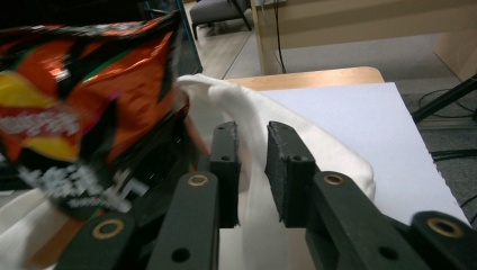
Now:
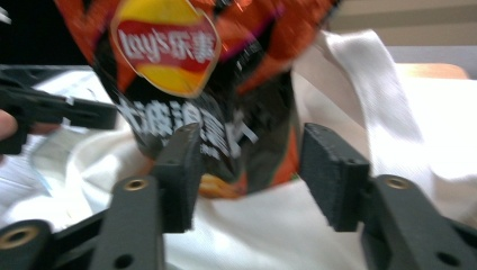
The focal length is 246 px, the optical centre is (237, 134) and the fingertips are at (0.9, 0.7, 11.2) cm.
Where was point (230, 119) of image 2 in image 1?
[112, 184]
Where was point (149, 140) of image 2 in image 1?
[56, 201]
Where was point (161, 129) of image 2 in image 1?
[62, 192]
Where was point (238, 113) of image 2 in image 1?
[124, 172]
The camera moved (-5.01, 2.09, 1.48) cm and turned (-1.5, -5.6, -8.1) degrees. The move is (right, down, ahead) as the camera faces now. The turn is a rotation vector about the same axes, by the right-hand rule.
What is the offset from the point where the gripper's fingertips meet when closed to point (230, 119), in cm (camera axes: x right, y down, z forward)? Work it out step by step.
Same point in image 1: (112, 184)
Lens distortion: small
Corrected for the turn = (112, 184) rotated by (1.5, 5.6, 8.1) degrees = (136, 160)
Disparity in x = 136 - 230 = -94 px
Pixels from centre = 136 - 237 = -101 px
Depth = (focal length · move right - pixels from centre · move ahead) / disparity = (246 · (-5.01) - (-101) · 1.48) / (-94) = (-1232.46 - (-149.48)) / (-94) = -1082.98 / (-94) = 11.5 cm
Right of the camera = (x - centre x) · depth / focal length = (230 - 237) · 11.5 / 246 = -0.3 cm
Down from the camera = (y - centre y) · depth / focal length = (119 - 134) · 11.5 / 246 = -0.7 cm
Offset = (right, down, depth) - fingertips = (-0.3, -0.7, 11.5) - (0.9, 0.7, 11.2) = (-1.2, -1.4, 0.3) cm
If I closed now, would that point be between the fingertips? maybe
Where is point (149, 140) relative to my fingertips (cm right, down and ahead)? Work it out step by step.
Same point in image 1: (56, 201)
Lens distortion: small
Corrected for the turn = (56, 201) rotated by (1.5, 5.6, 8.1) degrees = (85, 167)
Disparity in x = 85 - 149 = -64 px
Pixels from centre = 85 - 237 = -152 px
Depth = (focal length · move right - pixels from centre · move ahead) / disparity = (246 · (-5.01) - (-152) · 1.48) / (-64) = (-1232.46 - (-224.96)) / (-64) = -1007.5 / (-64) = 15.7 cm
Right of the camera = (x - centre x) · depth / focal length = (149 - 237) · 15.7 / 246 = -5.6 cm
Down from the camera = (y - centre y) · depth / focal length = (140 - 134) · 15.7 / 246 = 0.4 cm
Offset = (right, down, depth) - fingertips = (-5.6, 0.4, 15.7) - (0.9, 0.7, 11.2) = (-6.5, -0.3, 4.5) cm
If I closed now, would that point be between the fingertips? no
